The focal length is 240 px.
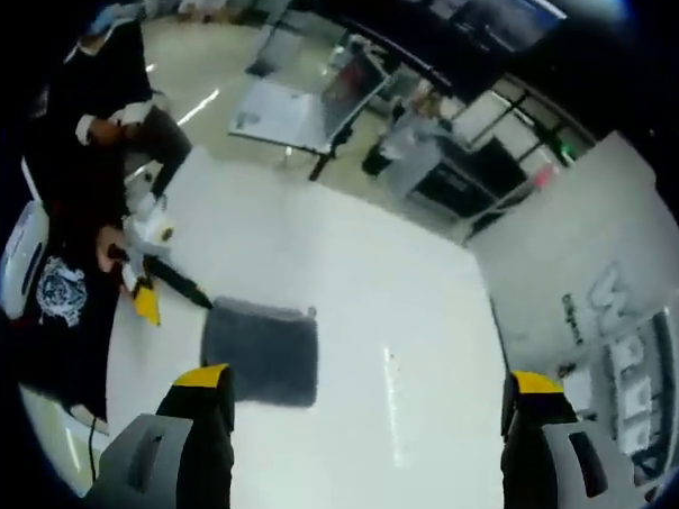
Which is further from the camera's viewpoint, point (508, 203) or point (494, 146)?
point (494, 146)

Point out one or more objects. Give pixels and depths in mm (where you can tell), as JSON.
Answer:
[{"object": "white table", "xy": [360, 288], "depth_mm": 573}, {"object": "tilted table", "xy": [307, 103], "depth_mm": 642}, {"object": "towel", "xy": [262, 352], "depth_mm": 360}, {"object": "glossy pale floor", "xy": [213, 64]}]

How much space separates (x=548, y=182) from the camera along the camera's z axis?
1.866m

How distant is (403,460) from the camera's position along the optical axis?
0.370m

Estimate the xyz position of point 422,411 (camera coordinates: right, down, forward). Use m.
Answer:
(0.193, 0.383, 0.464)

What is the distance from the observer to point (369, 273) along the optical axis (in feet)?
2.011

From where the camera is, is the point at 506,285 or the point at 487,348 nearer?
the point at 487,348

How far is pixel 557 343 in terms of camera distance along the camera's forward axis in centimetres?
157.3

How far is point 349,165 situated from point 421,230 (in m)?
1.731

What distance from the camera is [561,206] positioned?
5.684 feet

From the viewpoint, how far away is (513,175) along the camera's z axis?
108.31 inches

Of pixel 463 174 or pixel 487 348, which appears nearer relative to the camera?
pixel 487 348

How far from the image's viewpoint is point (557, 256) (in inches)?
70.00

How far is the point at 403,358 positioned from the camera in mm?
523

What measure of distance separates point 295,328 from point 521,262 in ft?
9.141

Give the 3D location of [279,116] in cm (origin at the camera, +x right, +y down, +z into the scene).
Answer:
(-17.0, -37.3, 55.5)

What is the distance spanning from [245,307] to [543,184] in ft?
9.986

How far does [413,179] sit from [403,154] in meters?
0.329
